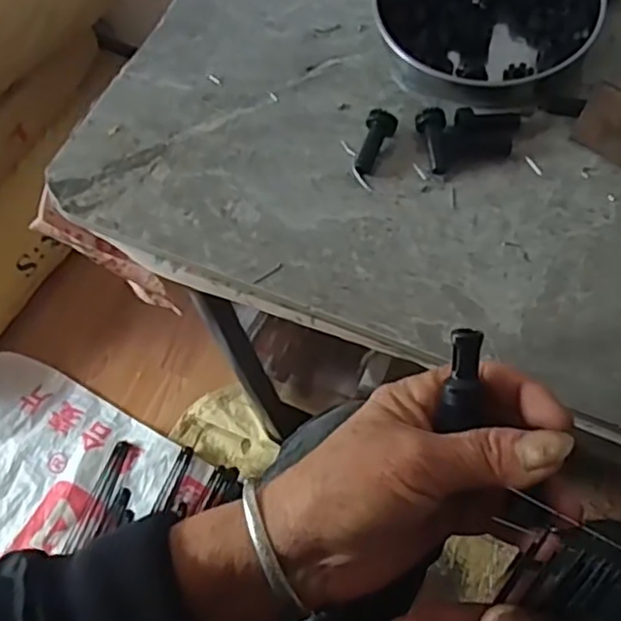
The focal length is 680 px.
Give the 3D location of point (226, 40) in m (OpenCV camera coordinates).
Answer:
(-0.054, -0.178, 0.460)

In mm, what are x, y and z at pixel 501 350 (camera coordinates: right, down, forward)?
(100, 21, 349)

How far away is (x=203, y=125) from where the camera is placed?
16.91 inches

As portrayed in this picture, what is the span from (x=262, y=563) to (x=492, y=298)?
0.609 feet

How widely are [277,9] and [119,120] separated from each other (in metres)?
0.133

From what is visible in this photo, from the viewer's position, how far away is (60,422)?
1184 mm

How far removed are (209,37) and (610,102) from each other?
260 mm

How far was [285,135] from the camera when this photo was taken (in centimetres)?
41.9

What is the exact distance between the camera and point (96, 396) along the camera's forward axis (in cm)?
120.4

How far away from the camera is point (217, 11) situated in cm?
47.3

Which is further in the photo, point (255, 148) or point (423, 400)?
point (255, 148)

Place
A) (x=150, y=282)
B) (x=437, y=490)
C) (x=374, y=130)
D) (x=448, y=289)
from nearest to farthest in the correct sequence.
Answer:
(x=437, y=490)
(x=448, y=289)
(x=374, y=130)
(x=150, y=282)

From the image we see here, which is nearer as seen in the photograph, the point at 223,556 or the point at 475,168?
the point at 223,556

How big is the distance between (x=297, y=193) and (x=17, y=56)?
852 mm

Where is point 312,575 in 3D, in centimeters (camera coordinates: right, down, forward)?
(0.1, 10.0, 25.7)

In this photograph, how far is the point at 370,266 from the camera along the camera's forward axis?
0.377 metres

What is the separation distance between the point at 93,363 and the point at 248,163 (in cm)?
92.1

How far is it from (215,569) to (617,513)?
94.5 centimetres

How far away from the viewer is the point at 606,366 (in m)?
0.339

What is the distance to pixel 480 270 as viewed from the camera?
0.368m

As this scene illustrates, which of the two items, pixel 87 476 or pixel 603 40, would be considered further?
pixel 87 476

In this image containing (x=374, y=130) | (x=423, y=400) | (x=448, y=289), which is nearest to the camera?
(x=423, y=400)

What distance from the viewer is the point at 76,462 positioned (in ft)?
3.784
